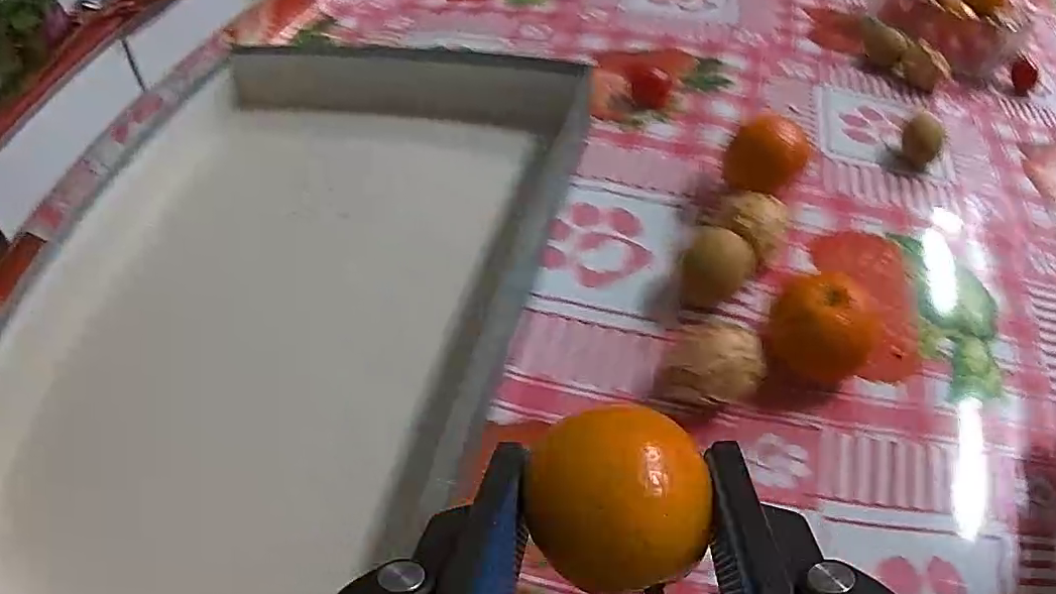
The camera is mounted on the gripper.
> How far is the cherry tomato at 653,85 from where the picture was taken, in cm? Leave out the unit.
29.4
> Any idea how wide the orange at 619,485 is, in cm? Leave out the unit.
3.2
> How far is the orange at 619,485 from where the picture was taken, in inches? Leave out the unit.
3.8
